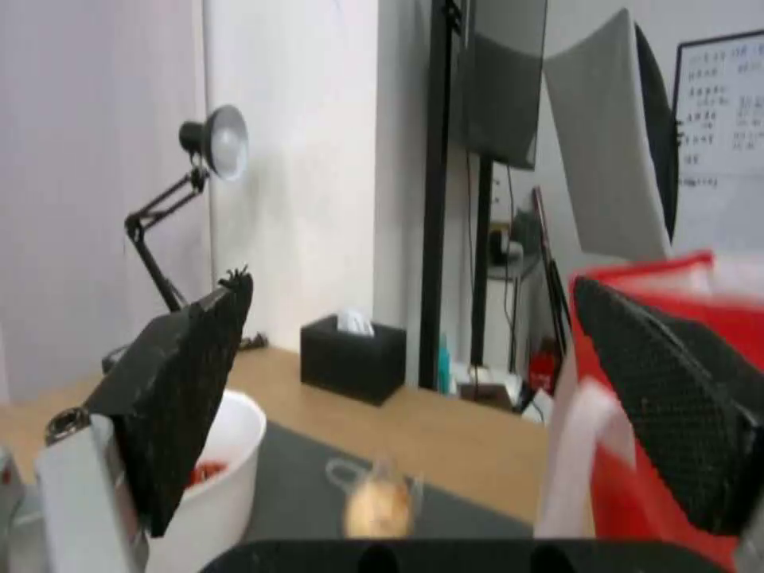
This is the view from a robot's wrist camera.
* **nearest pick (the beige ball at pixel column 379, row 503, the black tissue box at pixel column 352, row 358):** beige ball
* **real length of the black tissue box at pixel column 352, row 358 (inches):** 9
